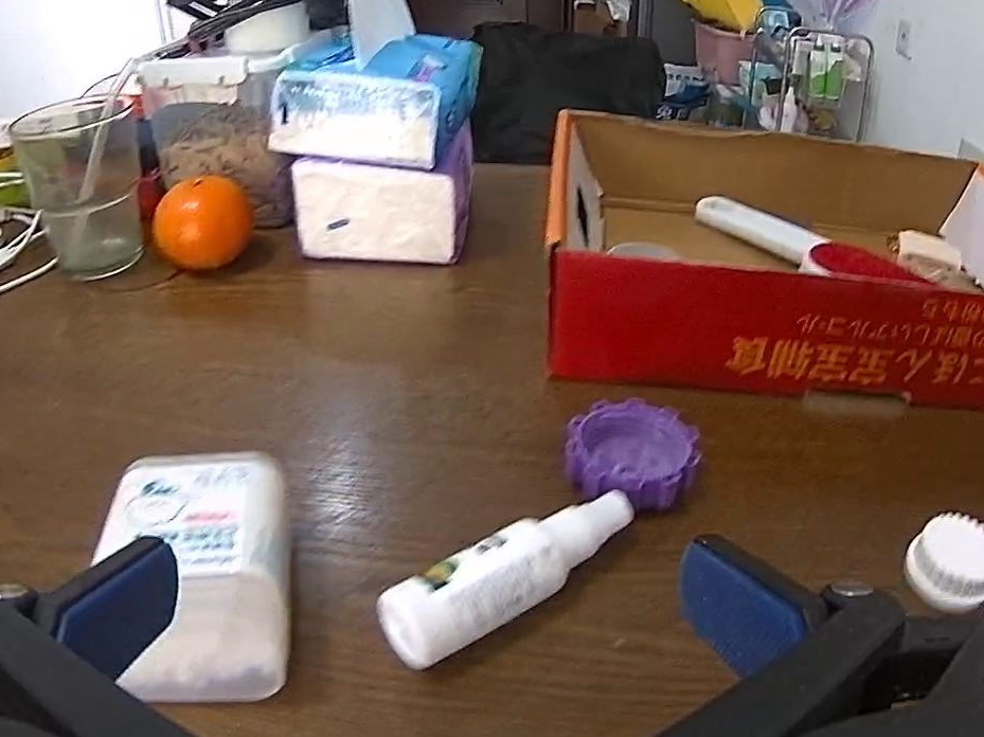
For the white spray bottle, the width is 2.7cm.
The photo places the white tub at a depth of 22.5cm.
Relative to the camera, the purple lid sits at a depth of 30.1cm.
